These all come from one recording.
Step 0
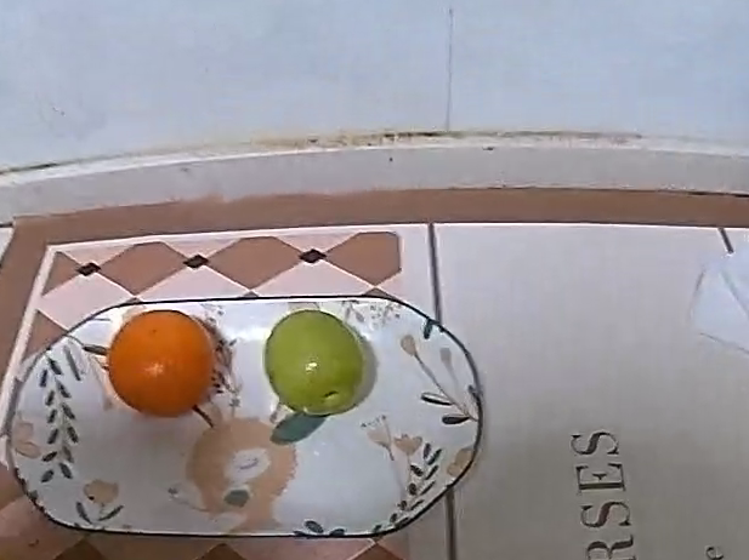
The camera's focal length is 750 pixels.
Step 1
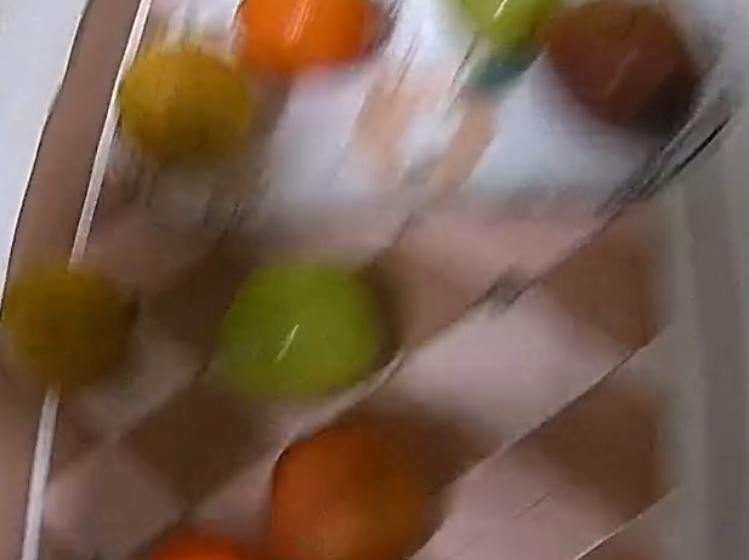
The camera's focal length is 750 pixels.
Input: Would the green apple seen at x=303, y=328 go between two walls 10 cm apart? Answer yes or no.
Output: yes
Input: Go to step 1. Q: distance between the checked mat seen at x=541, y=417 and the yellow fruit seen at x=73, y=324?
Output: 18.6 cm
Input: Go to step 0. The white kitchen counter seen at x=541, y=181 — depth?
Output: 53.0 cm
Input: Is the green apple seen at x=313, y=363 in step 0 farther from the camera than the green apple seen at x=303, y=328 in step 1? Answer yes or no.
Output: yes
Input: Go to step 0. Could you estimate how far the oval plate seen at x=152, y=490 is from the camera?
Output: 41.3 cm
